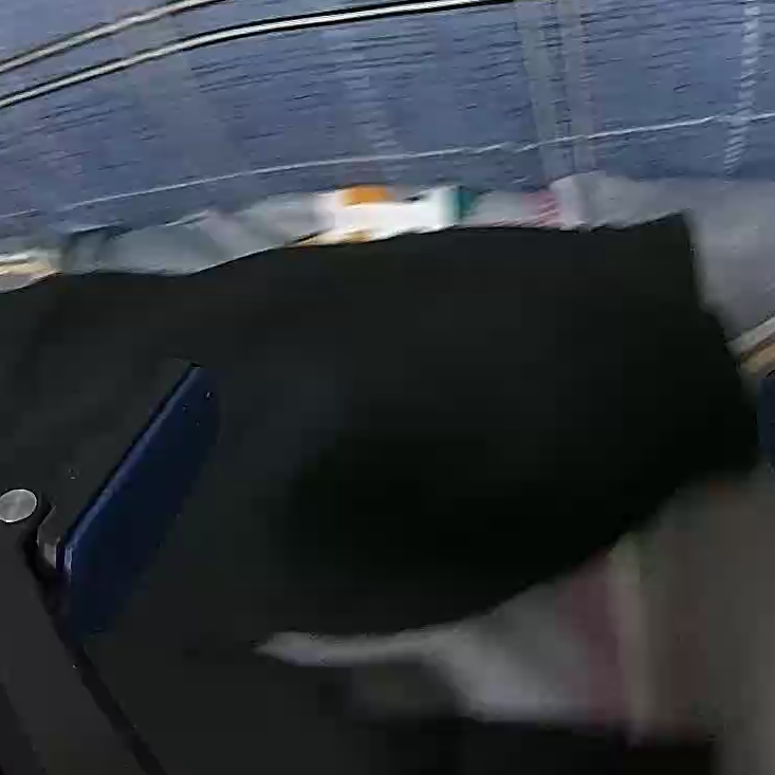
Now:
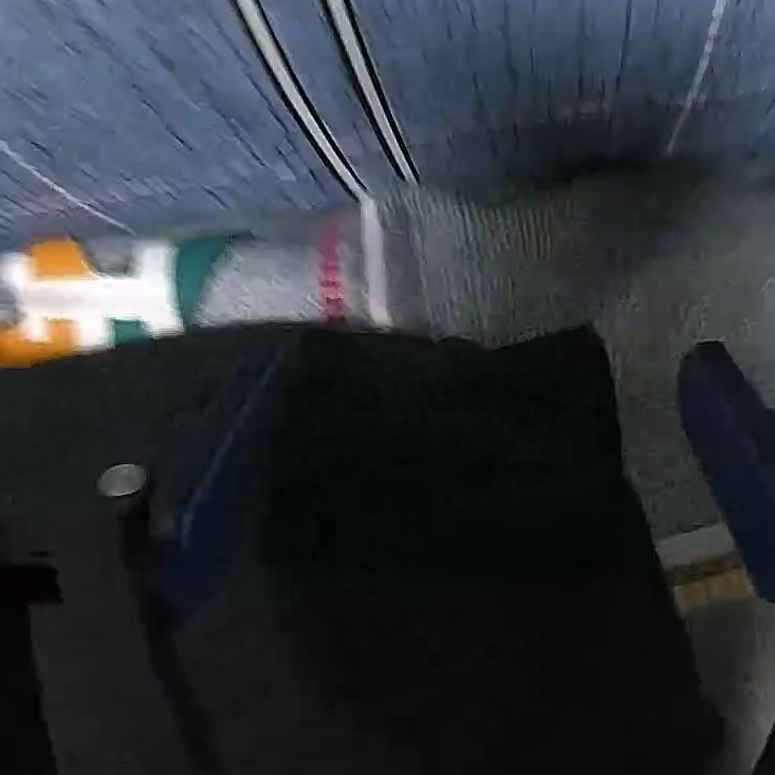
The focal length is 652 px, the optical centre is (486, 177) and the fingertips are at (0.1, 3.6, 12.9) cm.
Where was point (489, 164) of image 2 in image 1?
[633, 155]
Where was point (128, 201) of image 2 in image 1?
[431, 157]
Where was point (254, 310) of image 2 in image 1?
[497, 219]
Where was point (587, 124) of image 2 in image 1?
[686, 132]
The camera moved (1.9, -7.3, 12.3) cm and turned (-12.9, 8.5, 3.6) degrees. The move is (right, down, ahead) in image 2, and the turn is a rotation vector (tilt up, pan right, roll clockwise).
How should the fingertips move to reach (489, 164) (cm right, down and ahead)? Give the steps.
Match in image 1: (633, 155)
Lens distortion: small
With the camera's turn undone = (633, 155) rotated by (12.9, -8.5, -3.6) degrees = (531, 0)
Shift in y = 0 - 164 = -164 px
Pixels from centre = 0 - 177 = -177 px
Depth = (focal length × move down - pixels from centre × move ahead) / shift = (652 × (-7.3) - (-177) × 12.3) / (-164) = (-4759.6 - (-2177.1)) / (-164) = -2582.5 / (-164) = 15.7 cm
Right of the camera = (x - centre x) × depth / focal length = (489 - 486) × 15.7 / 652 = 0.1 cm
Down from the camera = (y - centre y) × depth / focal length = (164 - 177) × 15.7 / 652 = -0.3 cm
Offset = (right, down, depth) - fingertips = (0.1, -0.3, 15.7) - (0.1, 3.6, 12.9) = (0.0, -3.9, 2.8) cm
Between the fingers? no
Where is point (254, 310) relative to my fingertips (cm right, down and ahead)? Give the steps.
Match in image 1: (497, 219)
Lens distortion: significant, but it mostly cancels in the depth
With the camera's turn undone = (497, 219) rotated by (12.9, -8.5, -3.6) degrees = (397, 73)
Shift in y = 73 - 310 = -237 px
Pixels from centre = 73 - 177 = -104 px
Depth = (focal length × move down - pixels from centre × move ahead) / shift = (652 × (-7.3) - (-104) × 12.3) / (-237) = (-4759.6 - (-1279.2)) / (-237) = -3480.4 / (-237) = 14.7 cm
Right of the camera ≈ -5.6 cm
Down from the camera ≈ 3.2 cm
Offset = (right, down, depth) - fingertips = (-5.6, 3.2, 14.7) - (0.1, 3.6, 12.9) = (-5.7, -0.4, 1.8) cm
Between the fingers? no
